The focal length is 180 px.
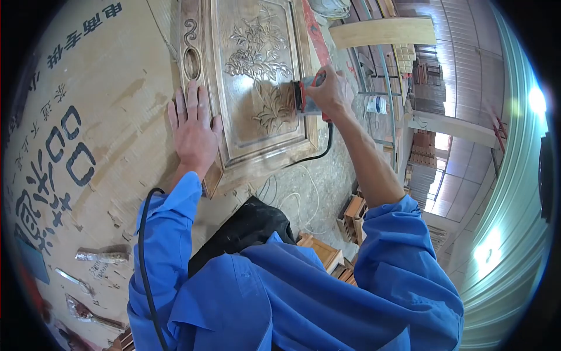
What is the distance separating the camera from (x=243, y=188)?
45.5 centimetres

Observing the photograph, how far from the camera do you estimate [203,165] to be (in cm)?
30.9

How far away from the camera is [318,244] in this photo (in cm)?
177.1

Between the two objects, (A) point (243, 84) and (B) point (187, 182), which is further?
(A) point (243, 84)

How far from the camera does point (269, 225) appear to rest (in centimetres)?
53.7

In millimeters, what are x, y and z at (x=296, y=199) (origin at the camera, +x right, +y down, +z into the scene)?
(162, 225, 1805)

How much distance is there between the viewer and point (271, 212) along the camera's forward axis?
0.58m

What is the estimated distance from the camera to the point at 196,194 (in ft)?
0.93

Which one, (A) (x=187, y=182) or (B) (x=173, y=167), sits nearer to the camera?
(A) (x=187, y=182)

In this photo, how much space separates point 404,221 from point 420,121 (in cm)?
889.3

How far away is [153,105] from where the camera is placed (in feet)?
0.84

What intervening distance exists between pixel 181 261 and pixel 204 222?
16.6cm

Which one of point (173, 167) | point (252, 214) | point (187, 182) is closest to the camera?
point (187, 182)

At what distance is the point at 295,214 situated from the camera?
190.0cm

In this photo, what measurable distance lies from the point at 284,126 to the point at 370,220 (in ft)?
1.08

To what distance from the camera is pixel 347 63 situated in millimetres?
2002

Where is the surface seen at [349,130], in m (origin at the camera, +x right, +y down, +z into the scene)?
(0.131, -0.088, 0.312)

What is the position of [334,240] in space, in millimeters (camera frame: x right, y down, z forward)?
(965, 1109, 2934)

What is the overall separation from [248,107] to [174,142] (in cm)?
18.4

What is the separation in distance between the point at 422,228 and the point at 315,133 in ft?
1.48

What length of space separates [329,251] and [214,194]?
1588mm

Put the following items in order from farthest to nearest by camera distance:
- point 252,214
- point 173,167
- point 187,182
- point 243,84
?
point 252,214
point 243,84
point 173,167
point 187,182
